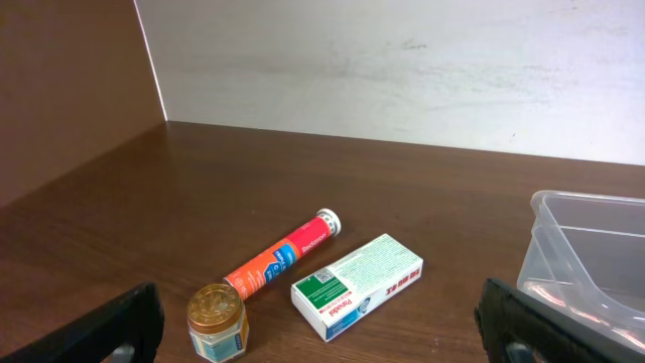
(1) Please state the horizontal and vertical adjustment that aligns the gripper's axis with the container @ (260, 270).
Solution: 0.059 metres left, 0.137 metres down
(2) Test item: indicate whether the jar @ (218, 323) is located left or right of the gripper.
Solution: Left
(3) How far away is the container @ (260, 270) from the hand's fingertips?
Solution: Approximately 0.225 metres
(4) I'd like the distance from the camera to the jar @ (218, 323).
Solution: Approximately 0.229 metres
